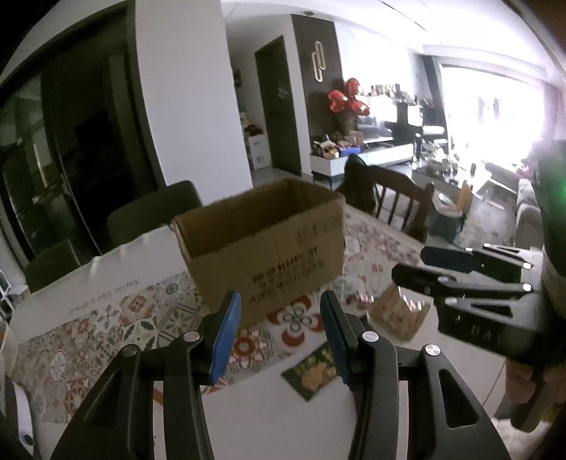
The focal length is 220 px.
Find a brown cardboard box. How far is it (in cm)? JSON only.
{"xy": [272, 241], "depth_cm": 26.3}
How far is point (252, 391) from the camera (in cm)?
23.1
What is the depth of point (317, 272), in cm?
34.0
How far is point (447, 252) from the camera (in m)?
0.15
